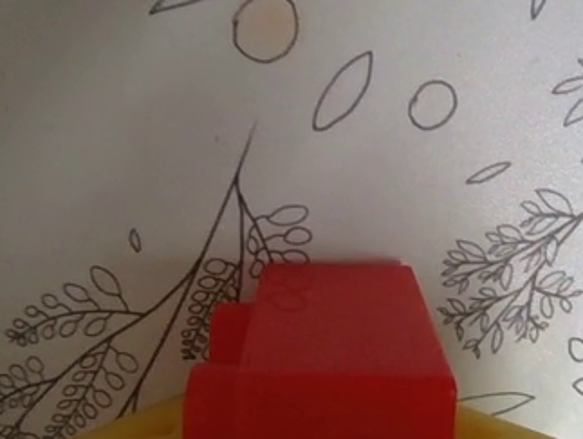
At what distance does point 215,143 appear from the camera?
8.8 centimetres

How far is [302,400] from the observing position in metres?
0.062

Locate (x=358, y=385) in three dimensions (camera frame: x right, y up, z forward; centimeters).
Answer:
(0.6, -1.4, 6.2)

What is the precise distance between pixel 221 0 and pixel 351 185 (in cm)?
2.8

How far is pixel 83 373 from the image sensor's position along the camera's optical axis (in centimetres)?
9.5

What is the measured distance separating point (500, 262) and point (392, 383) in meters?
0.037

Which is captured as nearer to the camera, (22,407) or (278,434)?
(278,434)

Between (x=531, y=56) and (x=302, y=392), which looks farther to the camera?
(x=531, y=56)

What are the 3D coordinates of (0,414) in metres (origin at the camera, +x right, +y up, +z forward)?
(-0.039, -0.026, 0.097)

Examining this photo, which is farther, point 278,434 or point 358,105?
point 358,105

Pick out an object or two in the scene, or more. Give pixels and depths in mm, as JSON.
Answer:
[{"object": "red lego", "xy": [323, 434], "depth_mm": 63}]

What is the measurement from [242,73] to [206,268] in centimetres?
2.6

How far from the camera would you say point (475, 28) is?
0.084 meters

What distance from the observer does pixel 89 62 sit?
0.085 m

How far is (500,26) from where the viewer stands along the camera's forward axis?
84 mm

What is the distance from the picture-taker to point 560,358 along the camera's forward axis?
0.096 m

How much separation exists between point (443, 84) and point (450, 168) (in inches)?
0.43

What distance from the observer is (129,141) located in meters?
0.087
